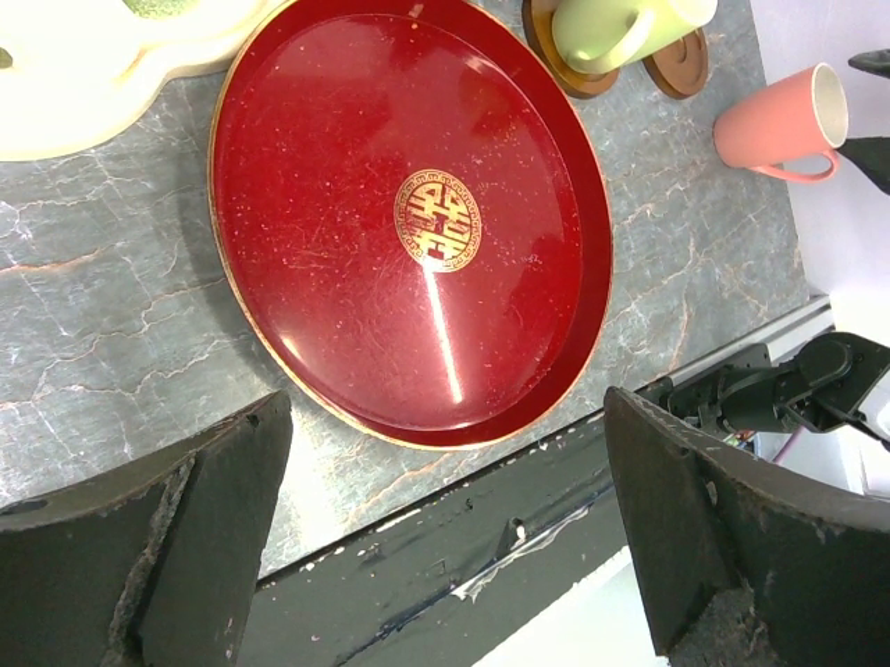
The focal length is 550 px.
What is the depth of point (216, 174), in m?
0.277
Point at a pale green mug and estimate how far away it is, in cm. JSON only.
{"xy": [601, 35], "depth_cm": 40.3}
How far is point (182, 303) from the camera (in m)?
0.279
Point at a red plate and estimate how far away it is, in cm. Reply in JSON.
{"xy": [409, 204], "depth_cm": 35.7}
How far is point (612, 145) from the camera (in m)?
0.490
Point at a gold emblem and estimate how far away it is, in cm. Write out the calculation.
Pixel: (437, 211)
Edges: (437, 170), (437, 271)
Size in the image = 271 − 170 = 101 px
Actual size ≈ 7.0 cm
Distance = focal length × actual size / size in the image = 550 × 7.0 / 101 = 38.1 cm
